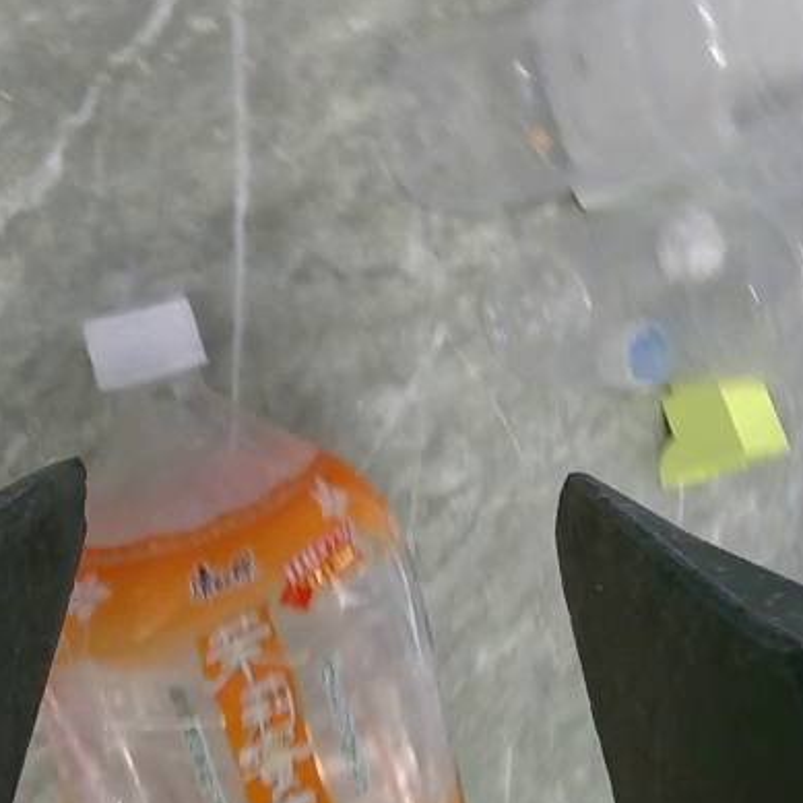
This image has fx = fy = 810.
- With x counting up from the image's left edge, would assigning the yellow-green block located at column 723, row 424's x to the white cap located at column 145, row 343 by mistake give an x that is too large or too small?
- too large
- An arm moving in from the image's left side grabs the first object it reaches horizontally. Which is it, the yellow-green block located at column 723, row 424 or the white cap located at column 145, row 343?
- the white cap
